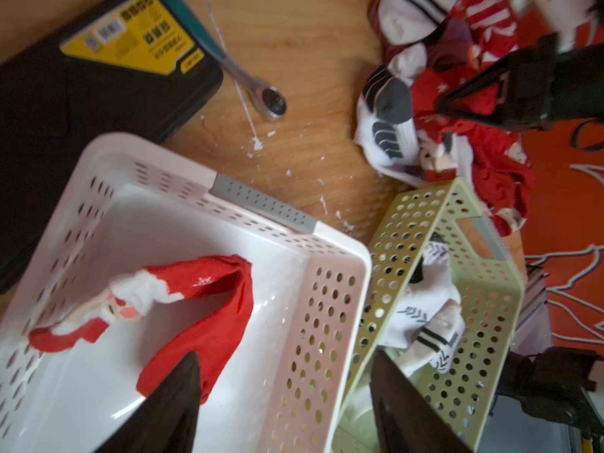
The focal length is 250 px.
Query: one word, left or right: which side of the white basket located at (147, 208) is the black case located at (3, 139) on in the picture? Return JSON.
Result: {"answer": "left"}
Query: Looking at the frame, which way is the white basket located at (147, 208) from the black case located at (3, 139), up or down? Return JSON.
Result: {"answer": "down"}
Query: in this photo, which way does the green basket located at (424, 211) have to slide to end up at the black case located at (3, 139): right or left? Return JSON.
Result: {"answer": "left"}
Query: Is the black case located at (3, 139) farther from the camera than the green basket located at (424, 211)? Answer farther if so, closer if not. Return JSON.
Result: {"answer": "closer"}
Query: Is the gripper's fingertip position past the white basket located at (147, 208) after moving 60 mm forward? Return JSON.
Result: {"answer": false}
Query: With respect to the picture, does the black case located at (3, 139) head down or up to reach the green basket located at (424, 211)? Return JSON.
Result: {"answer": "down"}
